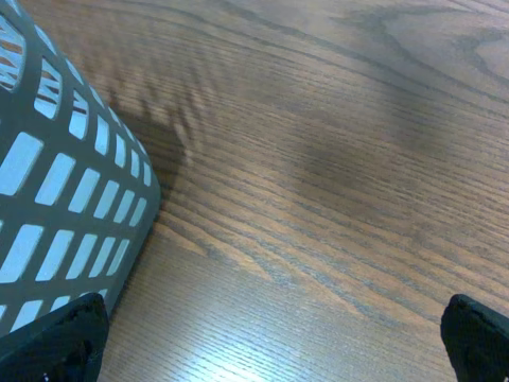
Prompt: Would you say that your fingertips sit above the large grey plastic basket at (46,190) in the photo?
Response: No.

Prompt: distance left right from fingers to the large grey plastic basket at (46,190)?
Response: Approximately 10.0 cm left.

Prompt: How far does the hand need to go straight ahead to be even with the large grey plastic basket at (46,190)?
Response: Approx. 6.5 cm.

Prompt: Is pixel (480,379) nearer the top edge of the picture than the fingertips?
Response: No.

